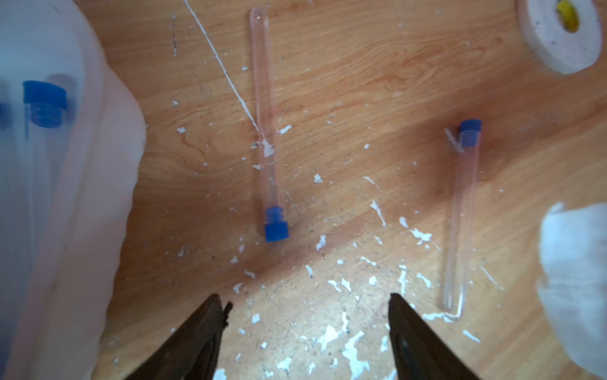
Looking at this frame, how far are the fingertips from the test tube seen at [462, 219]? No need to be exact. Answer in a sentence.
Answer: That's about 17cm.
